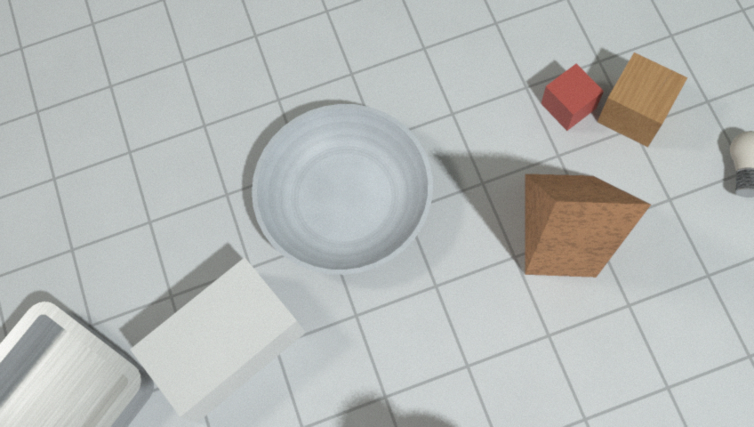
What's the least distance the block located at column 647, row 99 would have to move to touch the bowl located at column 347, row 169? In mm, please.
112 millimeters

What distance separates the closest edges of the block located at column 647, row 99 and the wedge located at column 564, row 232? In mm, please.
33 millimeters

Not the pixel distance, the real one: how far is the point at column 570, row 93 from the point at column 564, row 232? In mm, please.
125 millimeters

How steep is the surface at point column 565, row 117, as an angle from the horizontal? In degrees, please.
90 degrees

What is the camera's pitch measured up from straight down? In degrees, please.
19 degrees

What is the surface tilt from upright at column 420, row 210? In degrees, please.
37 degrees

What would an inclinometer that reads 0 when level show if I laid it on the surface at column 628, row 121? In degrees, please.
90 degrees

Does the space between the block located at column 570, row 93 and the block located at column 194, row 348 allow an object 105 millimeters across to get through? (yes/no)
Yes

